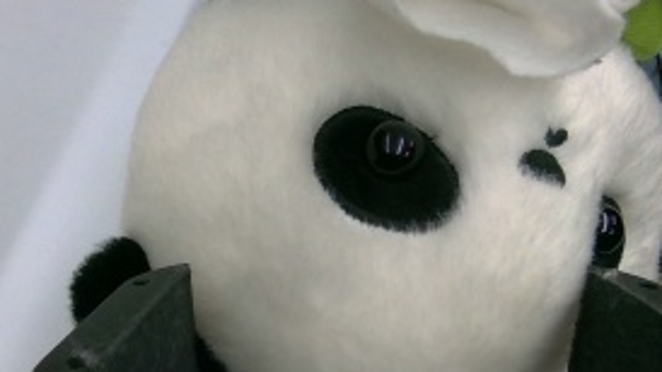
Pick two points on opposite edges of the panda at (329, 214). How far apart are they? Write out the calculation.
Real size ~ 9.7 cm
Edges: (130, 163), (582, 280)
Size in pixels = sqrt((582 - 130)**2 + (280 - 163)**2) = 467 px
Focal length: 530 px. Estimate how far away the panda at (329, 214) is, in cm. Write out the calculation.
Depth = focal length * real size / size in pixels = 530 * 9.7 / 467 = 11.0 cm
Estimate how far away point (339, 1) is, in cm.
11.0
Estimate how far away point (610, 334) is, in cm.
8.7
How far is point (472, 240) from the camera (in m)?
0.11
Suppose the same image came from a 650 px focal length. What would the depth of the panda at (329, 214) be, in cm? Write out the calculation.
Depth = focal length * real size / size in pixels = 650 * 9.7 / 467 = 13.5 cm
